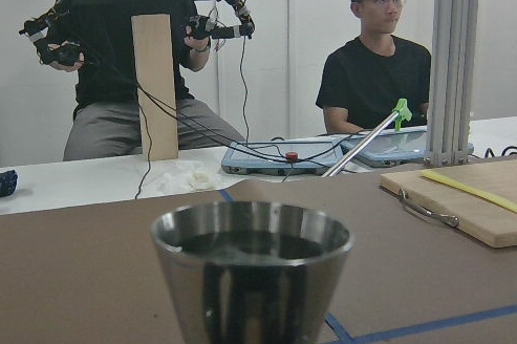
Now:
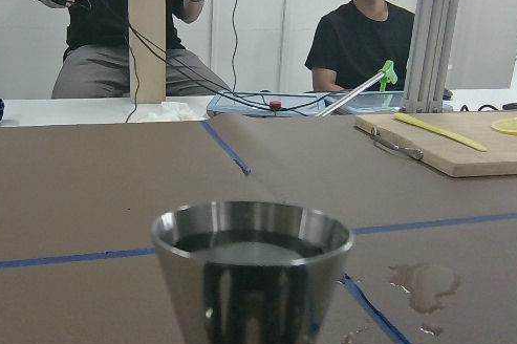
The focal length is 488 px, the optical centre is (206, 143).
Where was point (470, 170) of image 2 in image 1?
[512, 239]
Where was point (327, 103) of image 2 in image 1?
[344, 149]
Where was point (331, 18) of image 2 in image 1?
[339, 55]
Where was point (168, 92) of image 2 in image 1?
[180, 145]
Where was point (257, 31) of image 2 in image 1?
[263, 71]
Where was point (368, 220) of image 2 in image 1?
[414, 315]
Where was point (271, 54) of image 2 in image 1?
[278, 92]
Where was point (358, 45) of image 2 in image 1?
[367, 81]
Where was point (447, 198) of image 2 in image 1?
[493, 277]
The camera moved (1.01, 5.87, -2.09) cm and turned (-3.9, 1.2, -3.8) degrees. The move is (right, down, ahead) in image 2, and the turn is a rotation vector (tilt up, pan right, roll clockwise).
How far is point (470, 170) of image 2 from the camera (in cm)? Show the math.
Match in image 1: (512, 239)
Lens distortion: small
With the camera's turn undone = (512, 239) rotated by (3.9, -1.2, 3.8) degrees = (489, 223)
Parallax in y = 223 − 170 = 53 px
Pixels from centre = 223 − 143 = 80 px
Depth = (focal length × move down − pixels from centre × move ahead) ÷ parallax = (488 × 5.87 − 80 × (-2.09)) ÷ 53 = (2864.56 − (-167.2)) ÷ 53 = 3031.76 ÷ 53 = 57.2 cm
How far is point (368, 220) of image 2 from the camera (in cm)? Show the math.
Match in image 1: (414, 315)
Lens distortion: small
With the camera's turn undone = (414, 315) rotated by (3.9, -1.2, 3.8) degrees = (387, 290)
Parallax in y = 290 − 220 = 70 px
Pixels from centre = 290 − 143 = 147 px
Depth = (focal length × move down − pixels from centre × move ahead) ÷ parallax = (488 × 5.87 − 147 × (-2.09)) ÷ 70 = (2864.56 − (-307.23)) ÷ 70 = 3171.79 ÷ 70 = 45.3 cm
